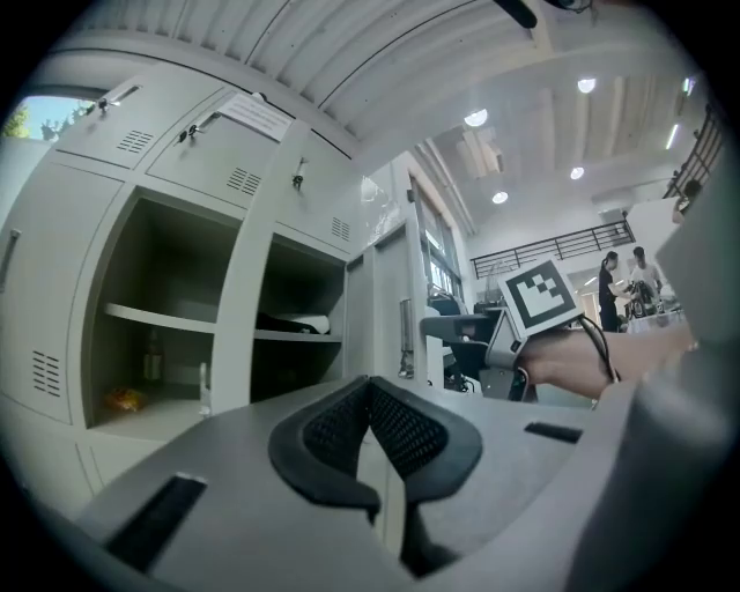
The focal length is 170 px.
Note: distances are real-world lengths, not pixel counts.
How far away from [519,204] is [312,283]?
272.63 inches

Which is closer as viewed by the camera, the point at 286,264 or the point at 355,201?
the point at 286,264

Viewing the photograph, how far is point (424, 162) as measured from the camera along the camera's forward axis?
3.595 m

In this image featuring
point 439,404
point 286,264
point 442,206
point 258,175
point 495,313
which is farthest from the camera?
point 442,206

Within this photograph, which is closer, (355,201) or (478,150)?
(355,201)

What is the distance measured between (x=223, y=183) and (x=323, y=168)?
337 millimetres

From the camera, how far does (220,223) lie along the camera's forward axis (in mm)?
291

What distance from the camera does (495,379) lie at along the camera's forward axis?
0.482 feet

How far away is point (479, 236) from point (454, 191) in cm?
214.3

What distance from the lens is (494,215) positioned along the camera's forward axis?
16.830 ft

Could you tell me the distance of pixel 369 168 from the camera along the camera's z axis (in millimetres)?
1450

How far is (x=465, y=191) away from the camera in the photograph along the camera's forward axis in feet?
14.805

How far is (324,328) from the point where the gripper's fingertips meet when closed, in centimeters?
47.9

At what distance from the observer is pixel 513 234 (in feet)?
15.450

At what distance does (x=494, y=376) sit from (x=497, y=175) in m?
6.099

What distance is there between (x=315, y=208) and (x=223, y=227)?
0.798 feet

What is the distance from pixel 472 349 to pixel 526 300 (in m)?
0.085

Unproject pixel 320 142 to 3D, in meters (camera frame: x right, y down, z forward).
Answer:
(-0.174, -0.558, 0.515)

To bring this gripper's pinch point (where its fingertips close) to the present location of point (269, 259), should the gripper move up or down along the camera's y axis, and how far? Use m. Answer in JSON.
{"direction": "up", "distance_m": 0.152}

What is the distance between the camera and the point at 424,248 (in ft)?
10.059

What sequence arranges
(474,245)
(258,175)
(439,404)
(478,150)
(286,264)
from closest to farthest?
(439,404) < (258,175) < (286,264) < (478,150) < (474,245)

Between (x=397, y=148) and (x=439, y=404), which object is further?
(x=397, y=148)

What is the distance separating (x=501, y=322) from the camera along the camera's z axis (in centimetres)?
14.3

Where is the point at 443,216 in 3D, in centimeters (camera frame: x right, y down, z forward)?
(240.7, -244.3, 505.1)

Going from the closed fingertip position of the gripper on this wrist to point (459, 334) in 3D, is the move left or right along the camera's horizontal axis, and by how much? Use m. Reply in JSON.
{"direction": "right", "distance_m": 0.096}

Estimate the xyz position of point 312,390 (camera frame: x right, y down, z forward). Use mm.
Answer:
(-30, 53, 86)

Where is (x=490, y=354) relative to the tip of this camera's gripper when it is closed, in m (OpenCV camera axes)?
(0.112, 0.007, 0.035)
